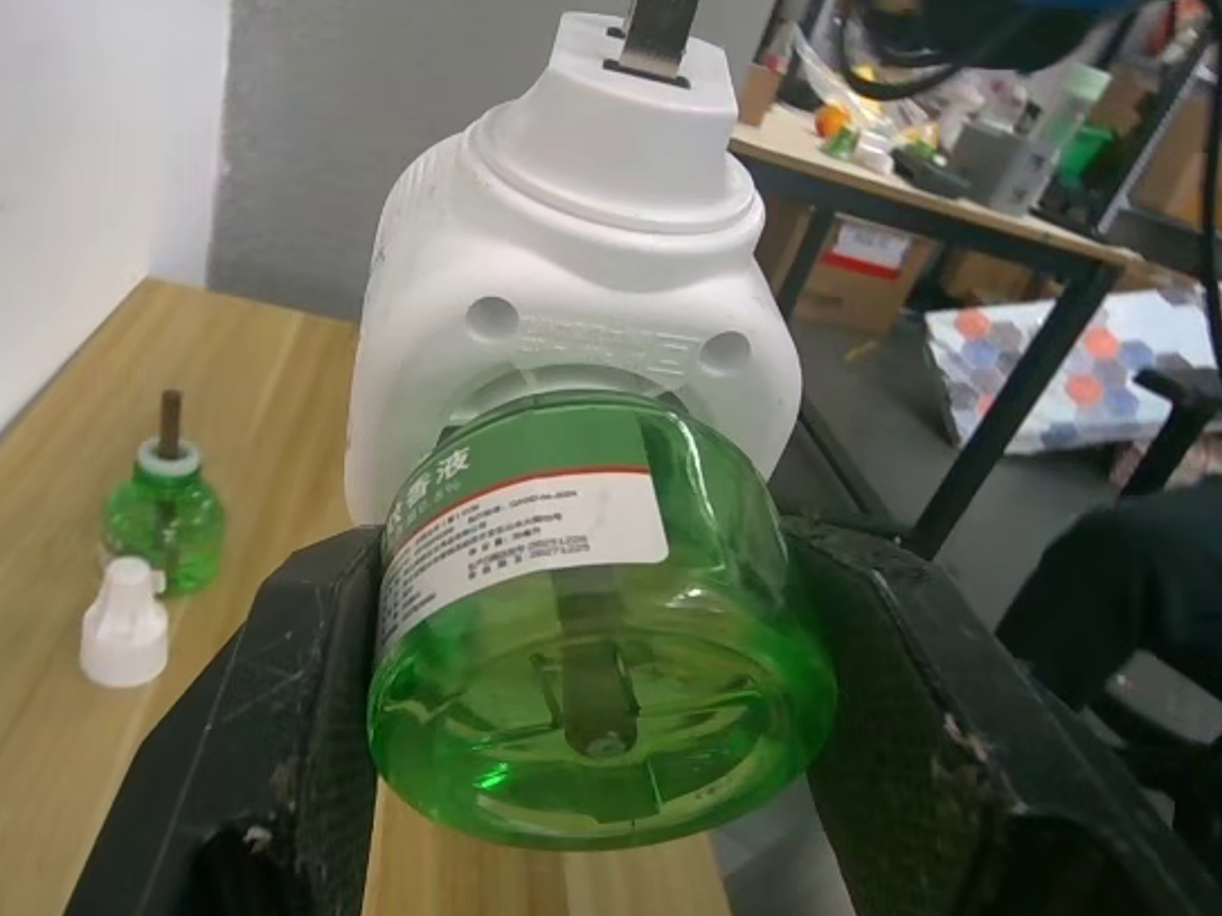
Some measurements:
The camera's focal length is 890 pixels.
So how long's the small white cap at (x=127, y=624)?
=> 0.041 metres.
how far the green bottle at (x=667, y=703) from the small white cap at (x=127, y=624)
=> 0.241 metres.
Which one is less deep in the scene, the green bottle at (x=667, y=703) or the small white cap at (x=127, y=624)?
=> The green bottle.
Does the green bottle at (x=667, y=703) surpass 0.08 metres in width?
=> No.
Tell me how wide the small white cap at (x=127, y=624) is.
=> 0.025 metres.
